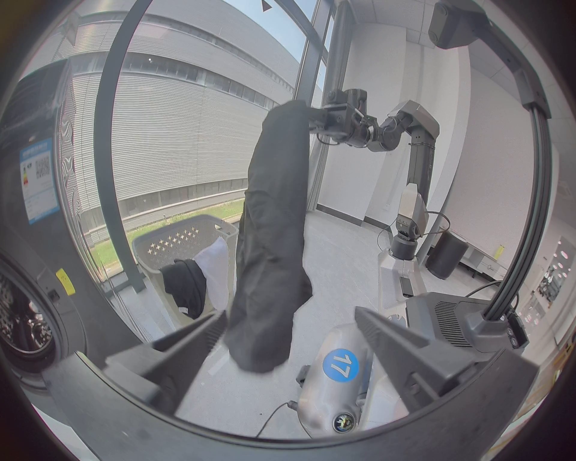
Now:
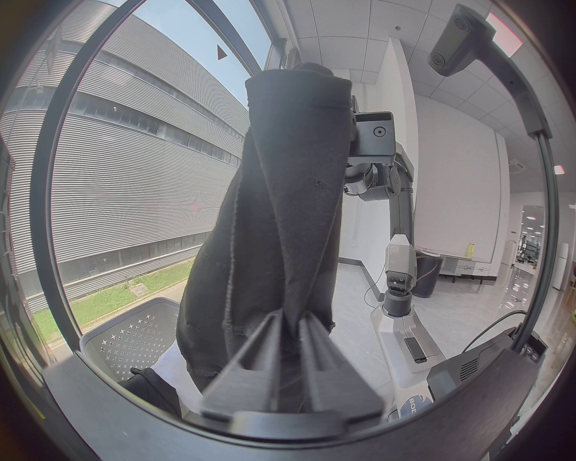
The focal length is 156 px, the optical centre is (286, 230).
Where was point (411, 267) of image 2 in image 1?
[416, 215]
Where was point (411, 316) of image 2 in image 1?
[412, 263]
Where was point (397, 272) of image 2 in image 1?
[403, 216]
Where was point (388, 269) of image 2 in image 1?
[398, 213]
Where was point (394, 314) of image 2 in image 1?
[398, 256]
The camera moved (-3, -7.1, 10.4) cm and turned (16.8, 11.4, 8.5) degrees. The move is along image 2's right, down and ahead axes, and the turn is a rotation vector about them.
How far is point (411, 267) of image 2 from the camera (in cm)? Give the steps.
Match in image 1: (416, 215)
Lens distortion: too large to triangulate
Depth by eye ≈ 33.5 cm
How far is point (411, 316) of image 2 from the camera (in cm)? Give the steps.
Match in image 1: (412, 263)
Lens distortion: too large to triangulate
Depth by eye ≈ 33.6 cm
